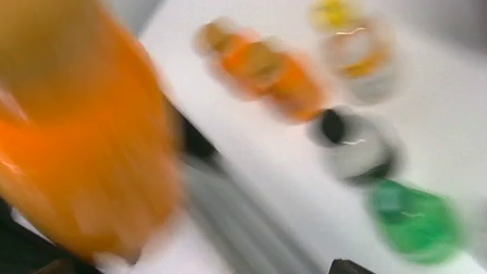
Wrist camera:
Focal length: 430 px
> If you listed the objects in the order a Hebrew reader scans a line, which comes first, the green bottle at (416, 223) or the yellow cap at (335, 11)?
The green bottle.
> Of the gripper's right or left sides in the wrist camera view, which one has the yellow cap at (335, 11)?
Right.
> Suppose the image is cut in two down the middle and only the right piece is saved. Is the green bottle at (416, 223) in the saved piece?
Yes.
